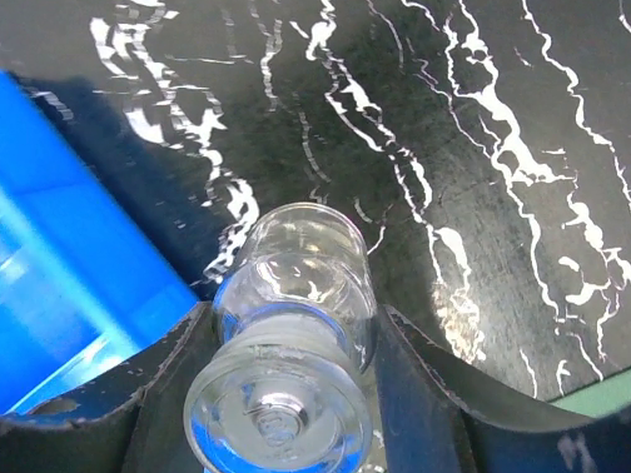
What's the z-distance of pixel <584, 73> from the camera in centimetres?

Pixel <584, 73> sits about 25.9 cm away.

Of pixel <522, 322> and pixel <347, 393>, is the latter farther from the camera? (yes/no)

No

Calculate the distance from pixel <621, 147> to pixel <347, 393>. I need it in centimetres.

I'd say 24.1 cm.

